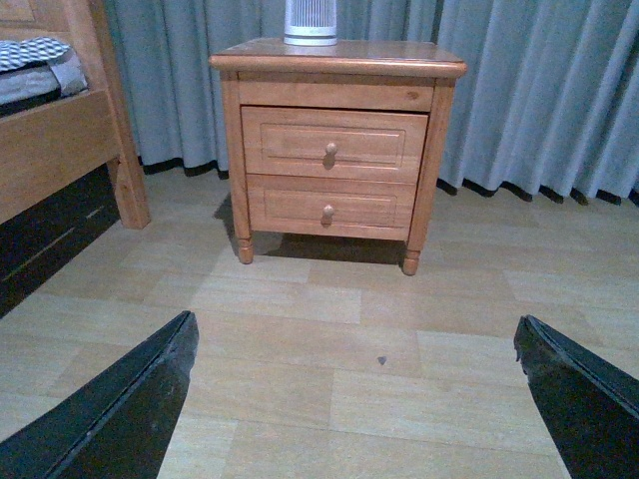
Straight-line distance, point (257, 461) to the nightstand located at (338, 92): 64cm.
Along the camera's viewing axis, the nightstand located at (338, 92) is 74cm out.
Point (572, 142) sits 118cm from the camera.
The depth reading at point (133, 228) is 117cm.
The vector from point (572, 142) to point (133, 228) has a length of 133cm.
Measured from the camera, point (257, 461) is 59cm away.
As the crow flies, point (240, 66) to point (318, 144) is 20cm.
